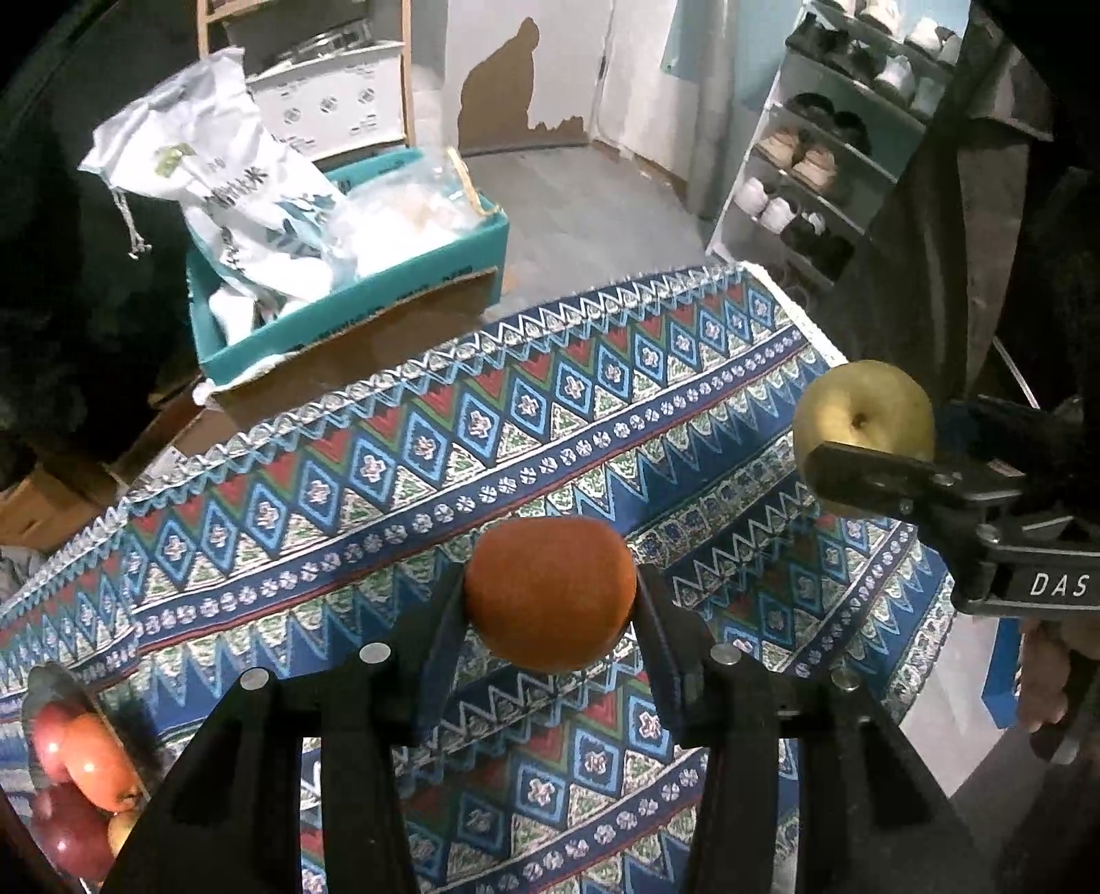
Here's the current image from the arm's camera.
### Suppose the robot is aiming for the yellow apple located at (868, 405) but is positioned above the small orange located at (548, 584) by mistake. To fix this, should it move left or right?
right

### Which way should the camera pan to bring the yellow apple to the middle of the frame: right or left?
right

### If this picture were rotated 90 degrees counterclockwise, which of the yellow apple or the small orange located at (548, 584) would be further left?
the yellow apple

